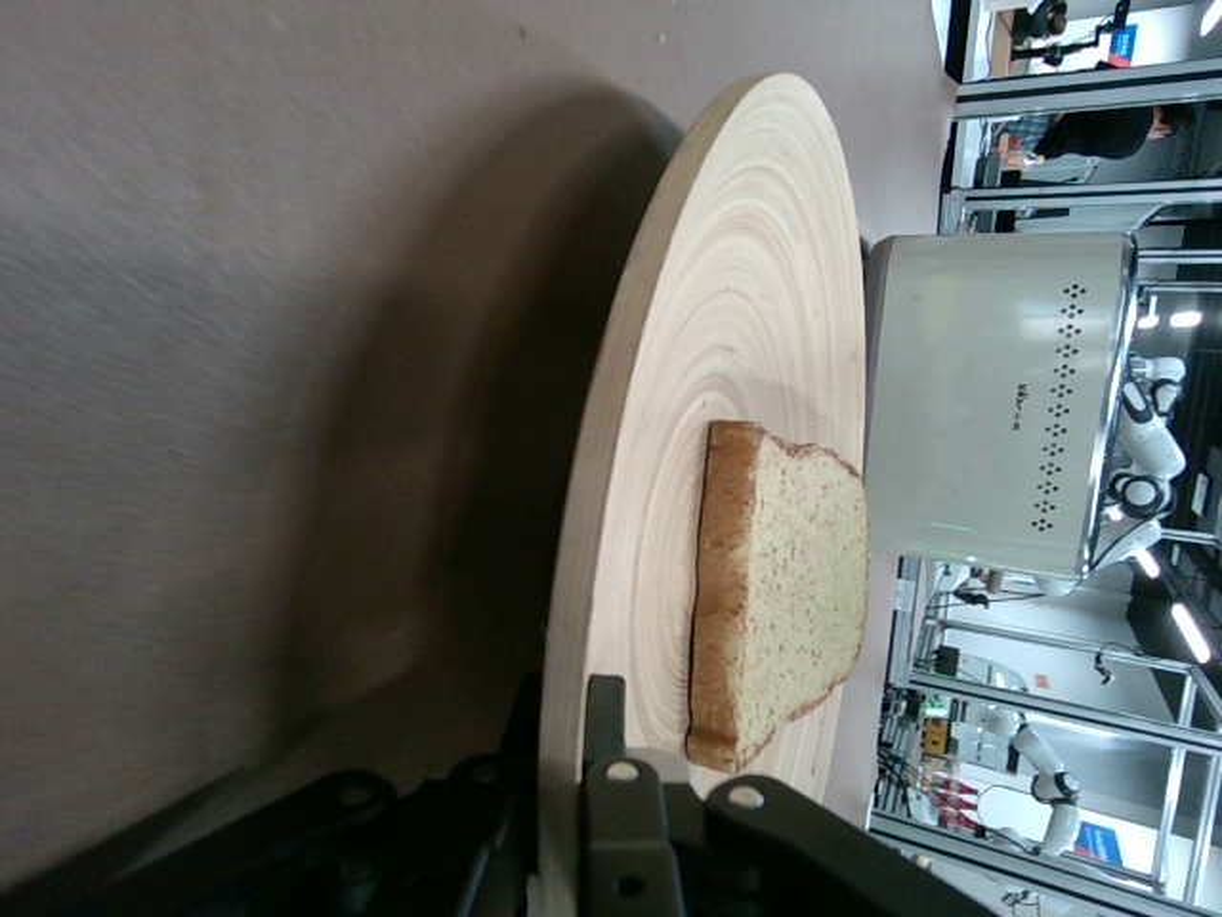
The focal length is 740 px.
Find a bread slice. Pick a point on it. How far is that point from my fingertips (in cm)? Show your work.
Where the fingertips would meet: pixel (570, 746), depth ≈ 16.4 cm
Bread slice: pixel (783, 564), depth ≈ 26.2 cm
Forward = object depth - fingertip depth = 26.2 - 16.4 = 9.8 cm
Right of the fingertips ≈ 6.9 cm
Down from the fingertips ≈ -2.8 cm
Distance = √(forward² + right² + down²) = √(9.8² + 6.9² + (-2.8)²) = 12.3 cm
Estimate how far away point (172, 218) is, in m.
0.098
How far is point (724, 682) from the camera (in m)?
0.231
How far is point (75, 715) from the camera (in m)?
0.094
